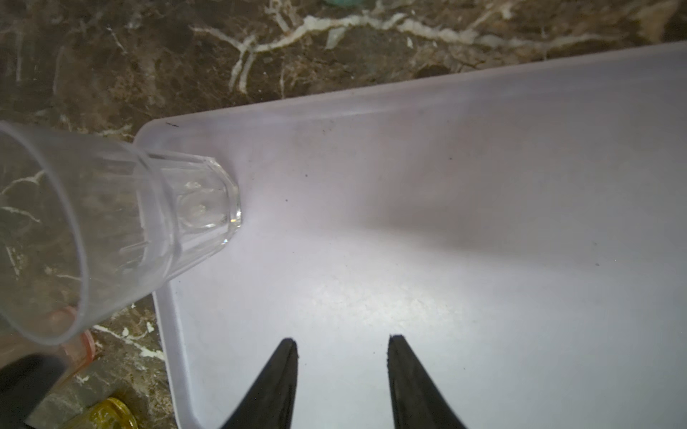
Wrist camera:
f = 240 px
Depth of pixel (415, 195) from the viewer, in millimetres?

The camera is 132 mm from pixel (415, 195).

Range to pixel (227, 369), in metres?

That's 0.200 m.

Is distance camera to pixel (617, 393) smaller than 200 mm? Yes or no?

yes

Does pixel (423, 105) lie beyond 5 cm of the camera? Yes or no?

yes

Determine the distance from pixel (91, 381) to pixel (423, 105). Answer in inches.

About 17.1 in, straight-line.

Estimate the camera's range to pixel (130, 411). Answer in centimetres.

That's 26.2 cm.

